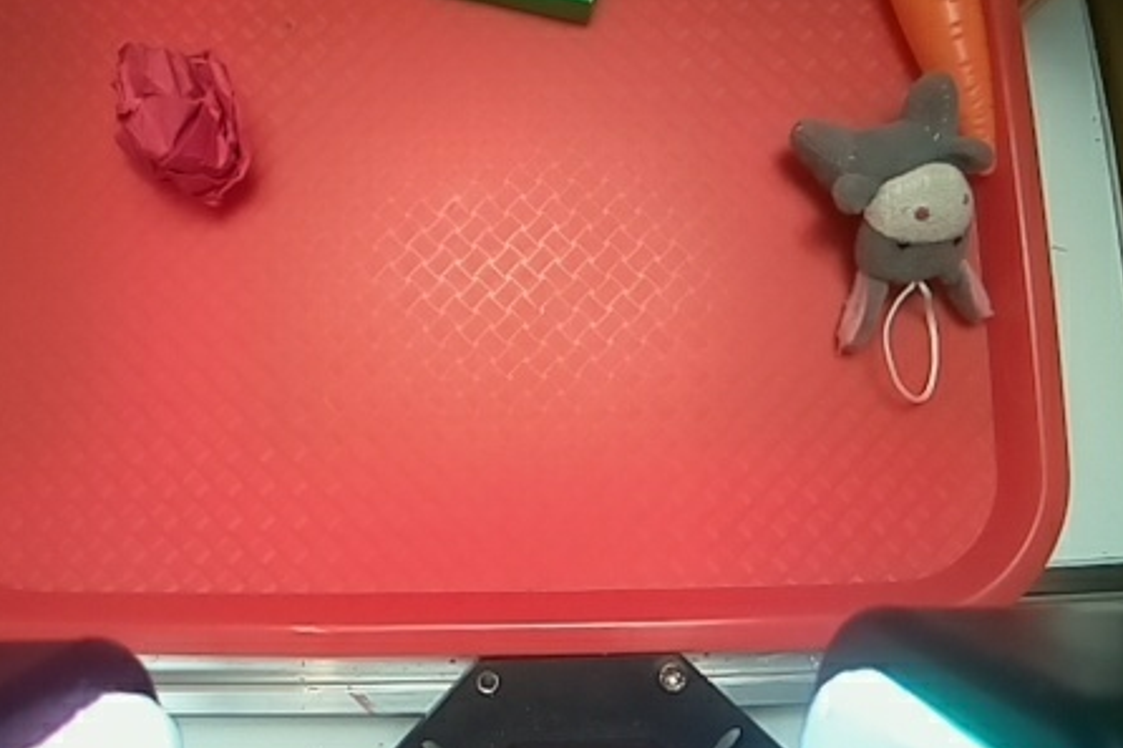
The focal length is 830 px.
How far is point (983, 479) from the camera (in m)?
0.297
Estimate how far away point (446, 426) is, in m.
0.302
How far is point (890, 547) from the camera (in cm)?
29.5
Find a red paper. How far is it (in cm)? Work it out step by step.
Position in the image: (182, 124)
Opposite edges: (181, 51), (181, 195)
Size in the image = 195 - 51 = 144 px
Actual size ≈ 5.1 cm
Depth = focal length * actual size / size in the image = 830 * 5.1 / 144 = 29.4 cm
